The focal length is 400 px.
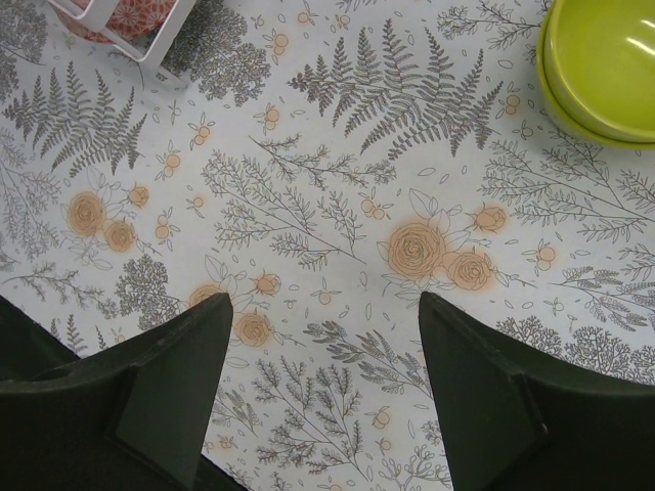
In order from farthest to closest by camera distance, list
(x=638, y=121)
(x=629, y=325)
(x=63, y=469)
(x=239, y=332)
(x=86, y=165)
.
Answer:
(x=86, y=165) > (x=239, y=332) > (x=629, y=325) > (x=638, y=121) > (x=63, y=469)

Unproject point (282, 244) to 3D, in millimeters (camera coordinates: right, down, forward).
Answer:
(-35, -4, 316)

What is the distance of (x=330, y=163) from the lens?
0.308 metres

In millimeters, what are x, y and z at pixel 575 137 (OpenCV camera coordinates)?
(159, -72, 255)

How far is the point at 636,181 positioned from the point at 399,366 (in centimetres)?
20.2

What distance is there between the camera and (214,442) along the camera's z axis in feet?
1.079

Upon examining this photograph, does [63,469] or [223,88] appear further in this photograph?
[223,88]

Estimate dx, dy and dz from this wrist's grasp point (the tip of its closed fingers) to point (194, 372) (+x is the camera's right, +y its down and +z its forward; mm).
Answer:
(-35, 15, -39)

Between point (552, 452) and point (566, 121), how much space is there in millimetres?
220

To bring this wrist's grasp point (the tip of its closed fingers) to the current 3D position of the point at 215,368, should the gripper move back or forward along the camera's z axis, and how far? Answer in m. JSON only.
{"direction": "back", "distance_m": 0.020}

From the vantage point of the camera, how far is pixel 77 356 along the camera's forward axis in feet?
1.179

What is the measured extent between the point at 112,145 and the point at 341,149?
20.6 centimetres

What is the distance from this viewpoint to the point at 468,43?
285 mm

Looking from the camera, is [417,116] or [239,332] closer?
[417,116]

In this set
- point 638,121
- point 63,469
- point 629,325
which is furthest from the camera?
point 629,325

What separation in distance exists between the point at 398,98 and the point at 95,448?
0.288 metres

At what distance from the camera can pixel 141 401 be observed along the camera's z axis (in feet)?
0.261

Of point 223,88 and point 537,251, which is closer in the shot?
point 537,251

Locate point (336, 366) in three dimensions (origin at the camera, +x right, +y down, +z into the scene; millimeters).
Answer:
(6, 89, 306)

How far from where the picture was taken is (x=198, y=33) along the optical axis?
1.093 feet

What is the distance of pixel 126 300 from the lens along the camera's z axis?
1.141 feet

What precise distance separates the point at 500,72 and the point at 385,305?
185 millimetres

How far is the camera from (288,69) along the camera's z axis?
0.315 meters

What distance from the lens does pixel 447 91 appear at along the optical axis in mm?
289

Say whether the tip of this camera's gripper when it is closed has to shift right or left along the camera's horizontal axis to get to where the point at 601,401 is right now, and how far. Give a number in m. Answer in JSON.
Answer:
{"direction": "right", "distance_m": 0.036}

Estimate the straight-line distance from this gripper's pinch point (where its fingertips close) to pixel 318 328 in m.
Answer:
0.165

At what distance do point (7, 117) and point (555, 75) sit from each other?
18.00 inches
